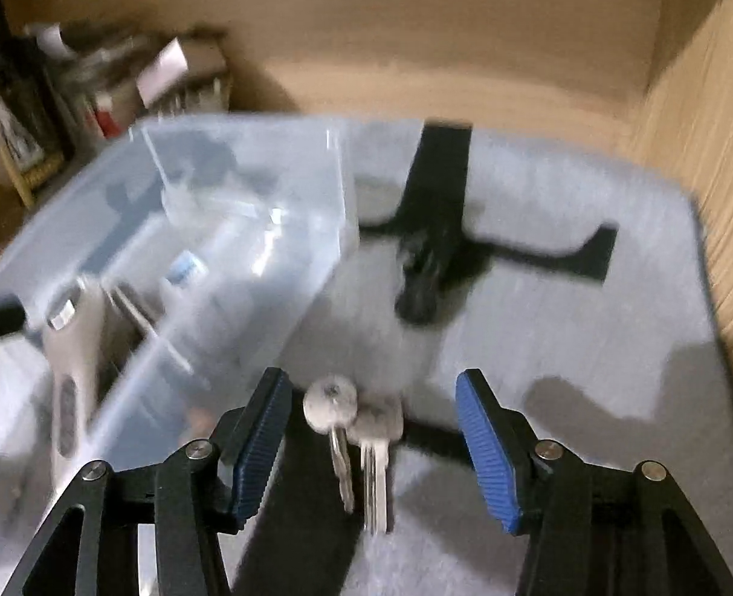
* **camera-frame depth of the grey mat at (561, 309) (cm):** 17.9
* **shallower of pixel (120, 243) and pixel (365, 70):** pixel (120, 243)
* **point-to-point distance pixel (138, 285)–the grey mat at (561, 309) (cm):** 25.5
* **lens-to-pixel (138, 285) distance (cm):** 21.1
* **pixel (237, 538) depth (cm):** 12.2
